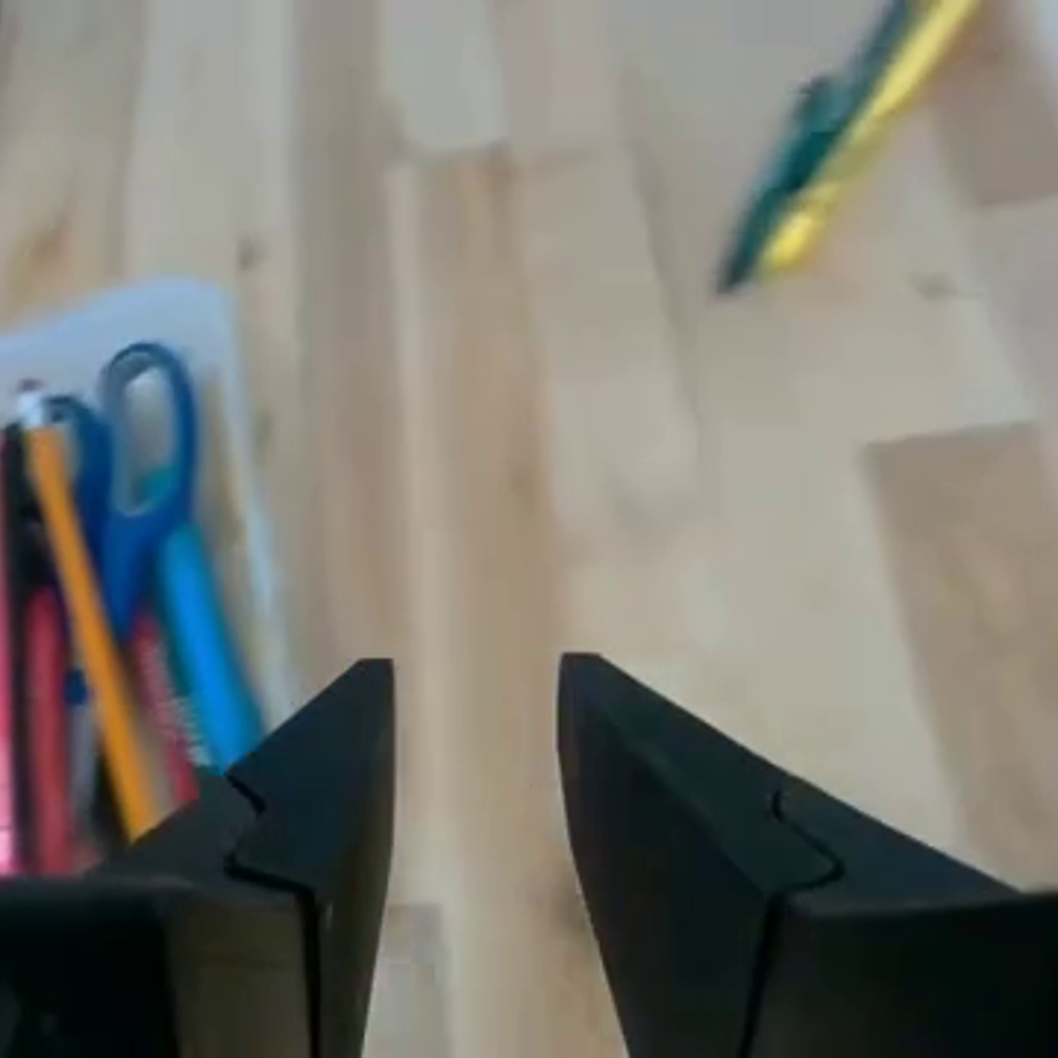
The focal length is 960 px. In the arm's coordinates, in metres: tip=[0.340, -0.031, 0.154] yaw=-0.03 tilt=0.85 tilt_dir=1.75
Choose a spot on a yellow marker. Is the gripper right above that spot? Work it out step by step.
Yellow marker: at (98, 650)
Going straight down, the gripper lands at: (577, 883)
Offset right in the picture ≈ -0.129 m
Offset up in the picture ≈ 0.063 m
Picture right, in the arm's axes = (cos(yaw), sin(yaw)) = (cos(-0.03), sin(-0.03)) = (1.000, -0.030)
Picture up, in the arm's axes = (-sin(yaw), cos(yaw)) = (0.030, 1.000)
Move = offset right × picture right + offset up × picture up = -0.129 × (1.000, -0.030) + 0.063 × (0.030, 1.000) = (-0.127, 0.067) m
New position = tip + move = (0.340, -0.031) + (-0.127, 0.067) = (0.213, 0.036) m
Length of the move = √((-0.127)² + 0.067²) = 0.144 m
Lined up (within 0.02 m)? 0.144 ≥ 0.02, so no
